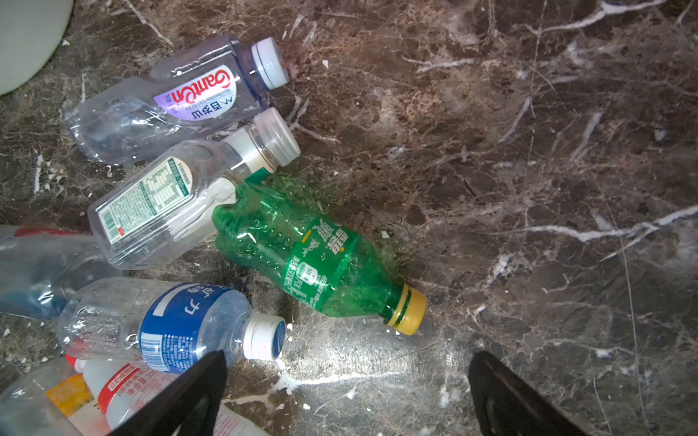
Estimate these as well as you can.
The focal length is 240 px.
The camera sees the surface at (x=65, y=236) at a depth of 201mm.
Along the camera's viewing axis, the green bottle seen at (x=317, y=256) is 159mm out.
From the lens, the surface at (x=245, y=63) is about 186mm away.
The camera is separated from the surface at (x=307, y=62) by 229mm.
Measured in 3D, the distance from the surface at (x=245, y=63) to the green bottle seen at (x=317, y=256) is 149mm.
The distance between the camera and the surface at (x=634, y=249) comes out to 189mm.
